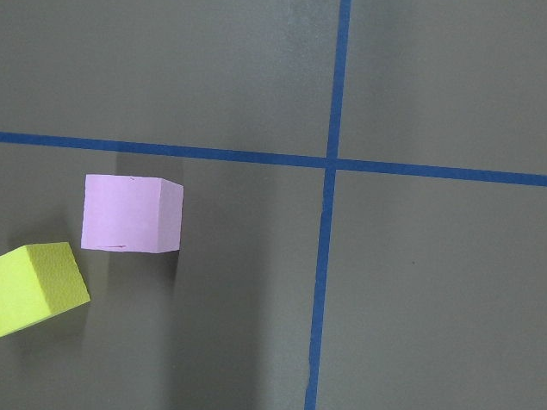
camera range to pixel (81, 332) - 377 mm
camera range to pixel (80, 20) - 389 mm
camera range to pixel (544, 282) - 355 mm
camera range to pixel (304, 394) - 364 mm
camera range to pixel (536, 84) - 361 mm
camera range to pixel (531, 73) - 362 mm
